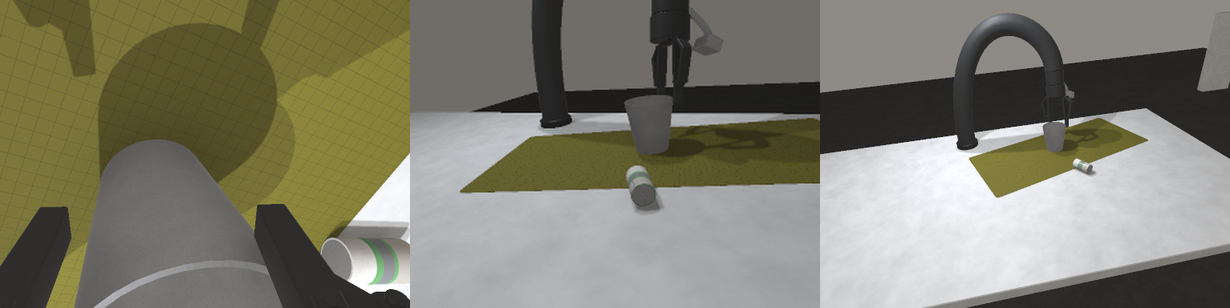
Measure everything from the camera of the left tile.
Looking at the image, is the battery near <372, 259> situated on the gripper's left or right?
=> Right for the battery near <372, 259>.
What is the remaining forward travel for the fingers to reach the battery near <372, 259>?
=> It's 0.091 m.
